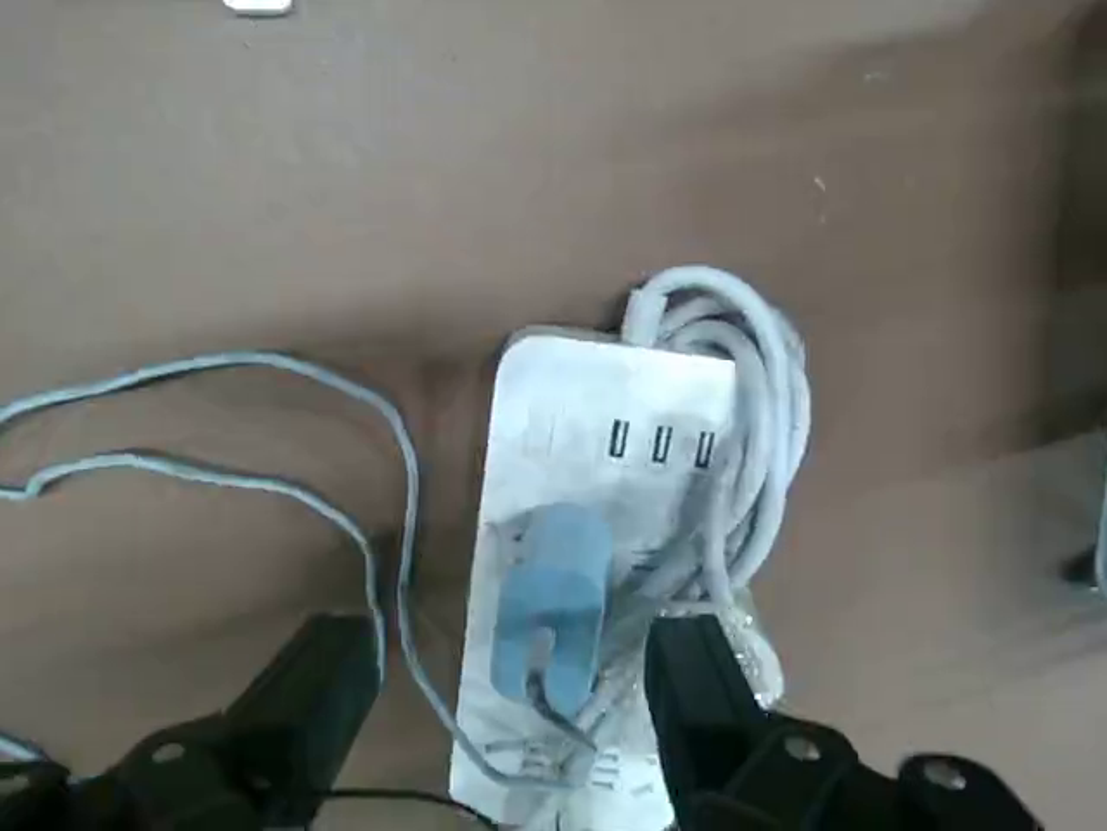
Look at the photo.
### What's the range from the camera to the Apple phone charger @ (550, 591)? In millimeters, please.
About 175 millimeters.

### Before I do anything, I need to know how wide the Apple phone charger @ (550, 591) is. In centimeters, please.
Looks like 2.8 centimeters.

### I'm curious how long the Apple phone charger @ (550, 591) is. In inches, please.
My estimate is 2.2 inches.

